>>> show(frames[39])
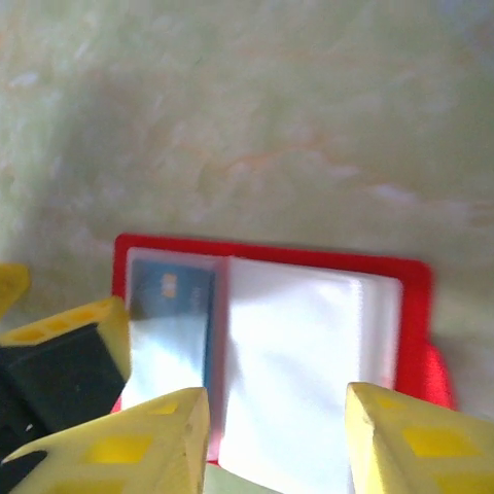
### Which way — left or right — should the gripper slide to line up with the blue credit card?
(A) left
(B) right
(A) left

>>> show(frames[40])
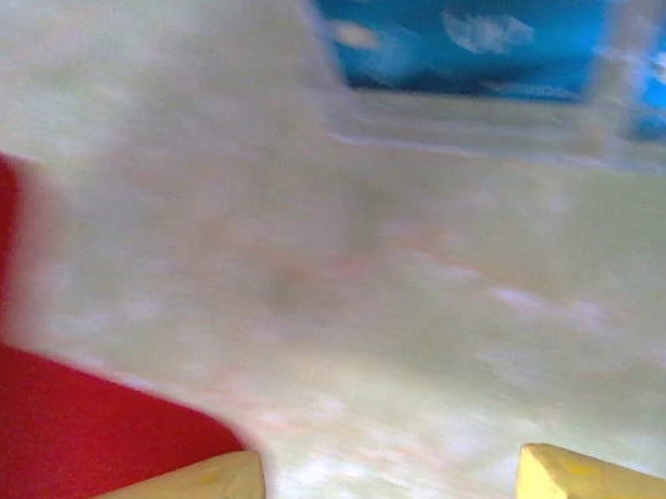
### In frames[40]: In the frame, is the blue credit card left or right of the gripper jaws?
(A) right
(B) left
(A) right

